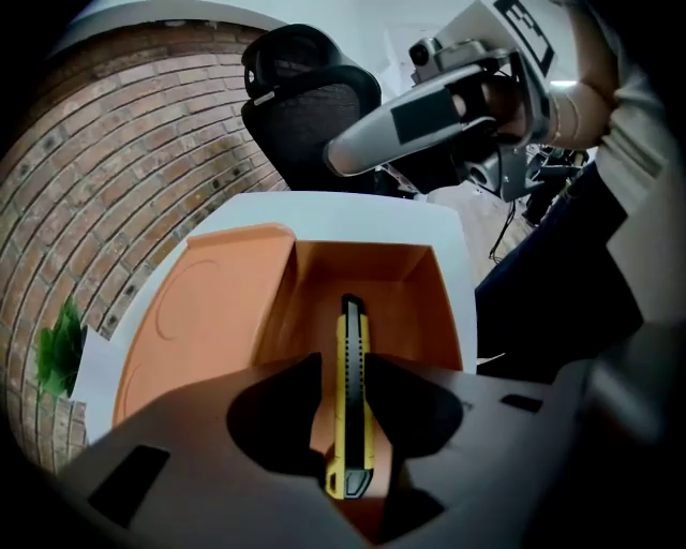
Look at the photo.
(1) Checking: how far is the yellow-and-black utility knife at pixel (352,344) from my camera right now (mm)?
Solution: 120 millimetres
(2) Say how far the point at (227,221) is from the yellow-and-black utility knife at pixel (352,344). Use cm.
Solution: 39.6 centimetres
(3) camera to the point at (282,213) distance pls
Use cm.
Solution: 30.8 centimetres
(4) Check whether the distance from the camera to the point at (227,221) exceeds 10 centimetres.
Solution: yes
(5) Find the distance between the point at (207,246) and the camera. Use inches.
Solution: 5.6 inches
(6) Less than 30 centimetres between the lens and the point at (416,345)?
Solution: yes
